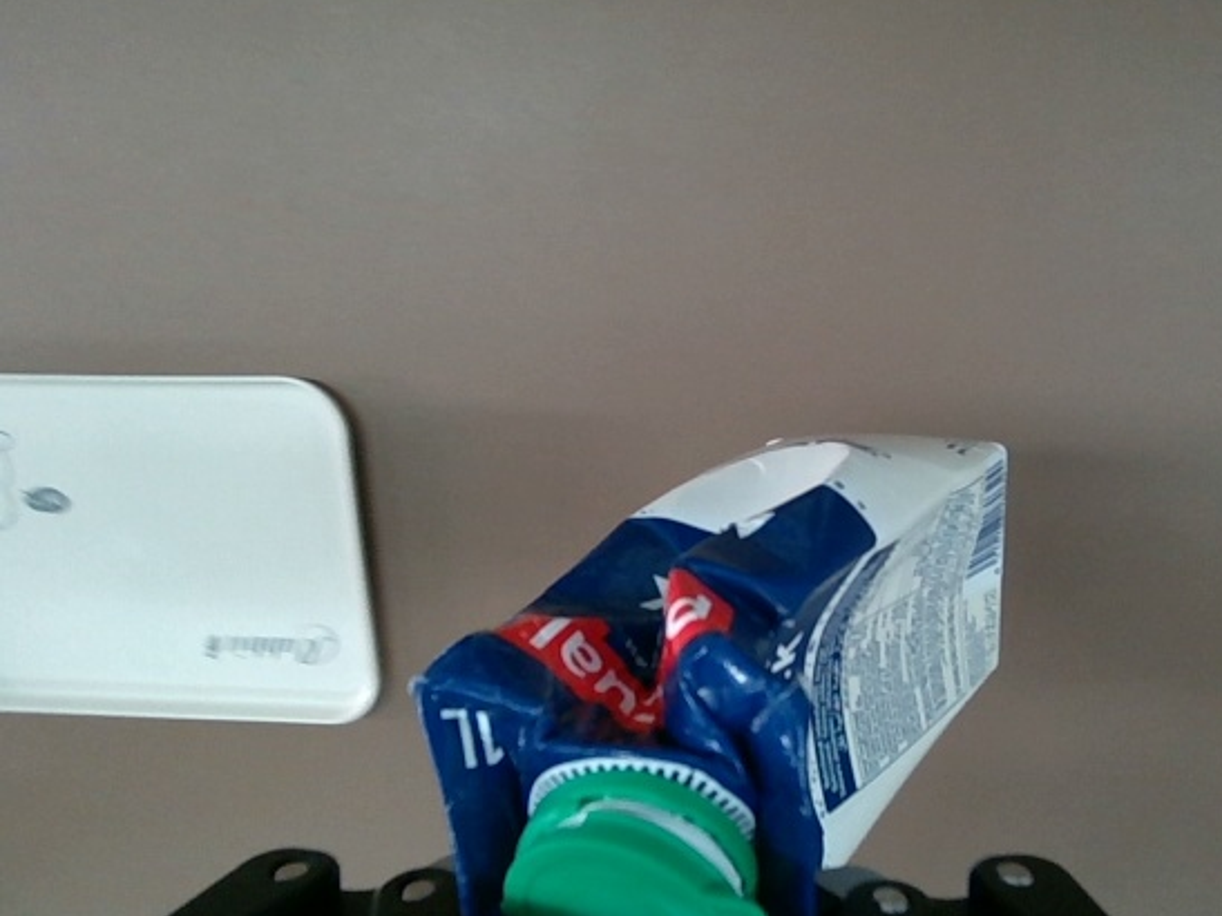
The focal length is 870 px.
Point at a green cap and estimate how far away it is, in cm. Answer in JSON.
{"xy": [633, 874], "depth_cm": 9.3}
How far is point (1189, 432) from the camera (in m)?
0.465
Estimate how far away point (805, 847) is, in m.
0.104
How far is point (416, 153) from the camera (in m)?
0.455
